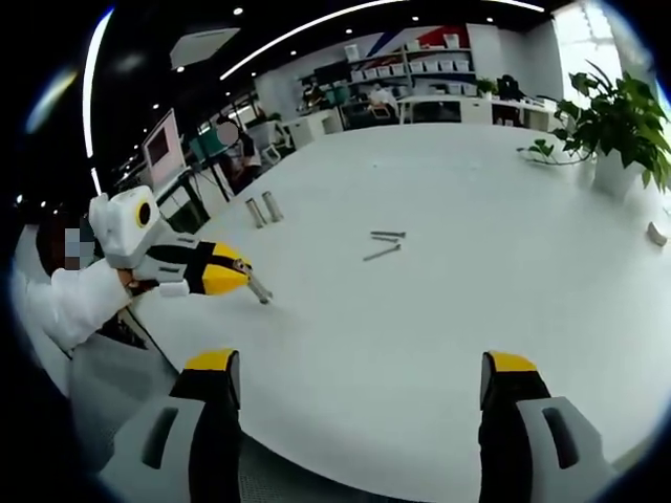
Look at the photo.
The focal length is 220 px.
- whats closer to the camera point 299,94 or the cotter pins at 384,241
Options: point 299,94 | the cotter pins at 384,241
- the cotter pins at 384,241
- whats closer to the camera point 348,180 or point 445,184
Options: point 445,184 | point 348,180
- point 445,184
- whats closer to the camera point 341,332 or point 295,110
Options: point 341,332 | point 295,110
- point 341,332
